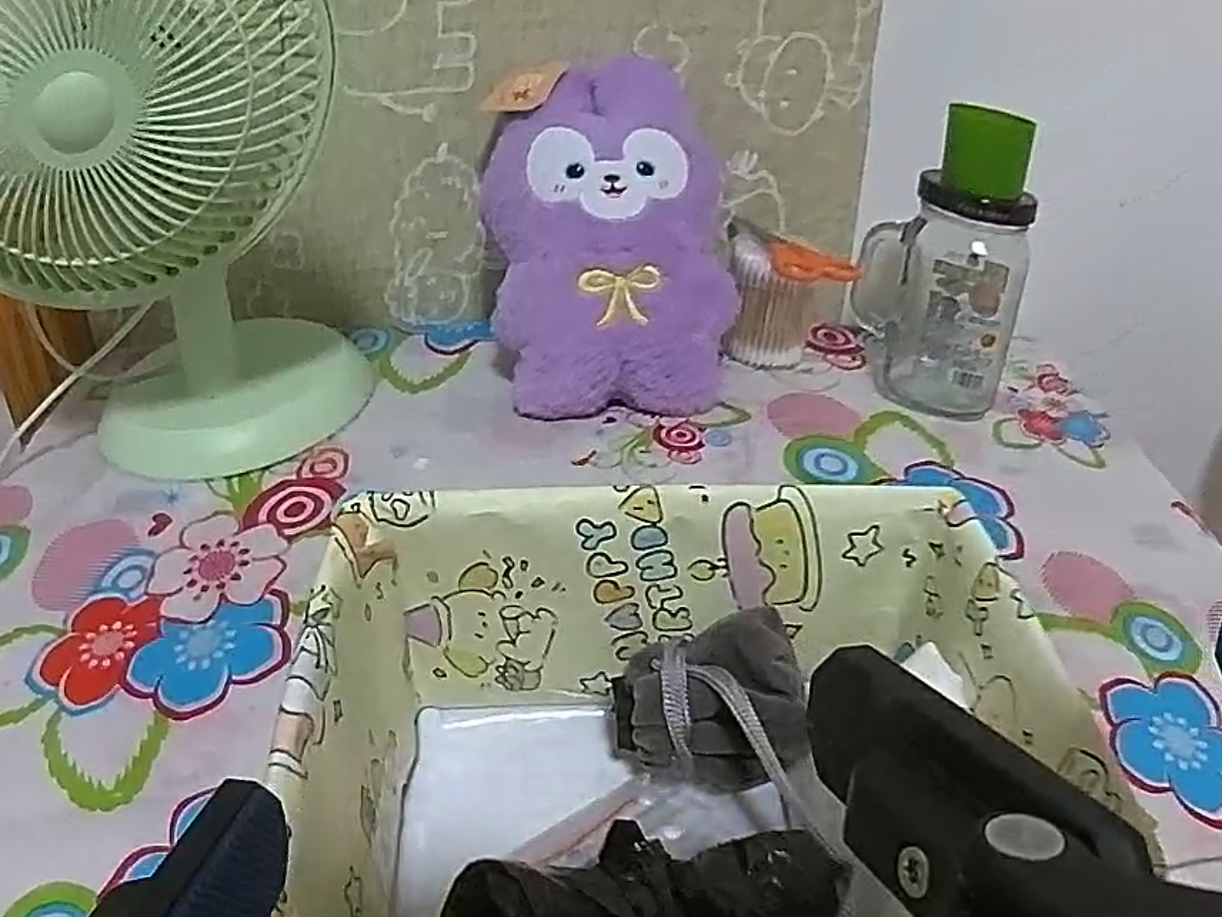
If you reflected this image in a mirror held along its side edge, would the reflection show the green fan located at (x=103, y=83) to the left or right of the purple plush located at (x=596, y=186)?
Right
To widen the gap between the purple plush located at (x=596, y=186) and the green fan located at (x=103, y=83) by nudging only the green fan located at (x=103, y=83), which side of the green fan located at (x=103, y=83) do you touch, left or right, in the camera's view?
Right
